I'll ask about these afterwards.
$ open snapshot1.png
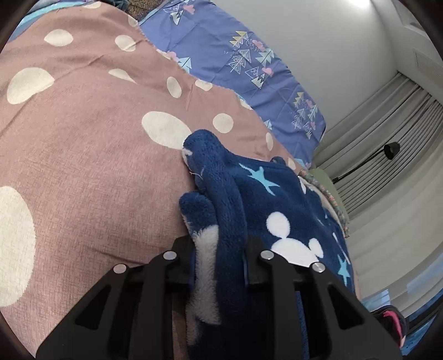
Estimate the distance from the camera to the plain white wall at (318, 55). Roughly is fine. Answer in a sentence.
The plain white wall at (318, 55) appears at a camera distance of 89cm.

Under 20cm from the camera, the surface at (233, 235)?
Yes.

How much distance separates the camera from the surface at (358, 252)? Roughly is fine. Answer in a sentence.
Along the camera's viewing axis, the surface at (358, 252) is 91cm out.

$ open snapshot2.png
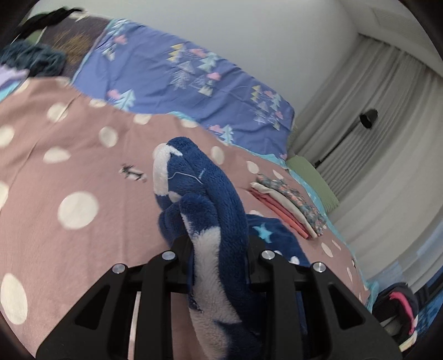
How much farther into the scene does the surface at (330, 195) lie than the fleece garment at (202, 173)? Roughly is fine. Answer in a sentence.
Taking the fleece garment at (202, 173) as the reference, the surface at (330, 195) is farther away by 92cm.

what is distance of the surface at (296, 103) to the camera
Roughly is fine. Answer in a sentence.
The distance from the camera to the surface at (296, 103) is 140cm.

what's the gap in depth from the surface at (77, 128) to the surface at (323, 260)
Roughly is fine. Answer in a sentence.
In this image, the surface at (323, 260) is behind the surface at (77, 128) by roughly 10cm.

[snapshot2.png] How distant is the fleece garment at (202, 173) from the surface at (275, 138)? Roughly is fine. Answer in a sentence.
As the crow flies, the surface at (275, 138) to the fleece garment at (202, 173) is 120cm.

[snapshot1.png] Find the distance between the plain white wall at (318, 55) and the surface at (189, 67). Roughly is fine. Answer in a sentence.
The Euclidean distance from the plain white wall at (318, 55) to the surface at (189, 67) measures 102cm.

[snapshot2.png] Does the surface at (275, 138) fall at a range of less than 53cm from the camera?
No.

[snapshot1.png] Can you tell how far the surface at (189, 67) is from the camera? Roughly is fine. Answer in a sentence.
The surface at (189, 67) has a depth from the camera of 67cm.

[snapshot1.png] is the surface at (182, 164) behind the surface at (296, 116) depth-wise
No.

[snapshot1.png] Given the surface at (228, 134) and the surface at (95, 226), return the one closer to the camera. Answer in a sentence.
Looking at the surface at (228, 134) and the surface at (95, 226), the camera sits closer to the surface at (95, 226).

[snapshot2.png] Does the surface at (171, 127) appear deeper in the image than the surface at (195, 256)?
Yes.

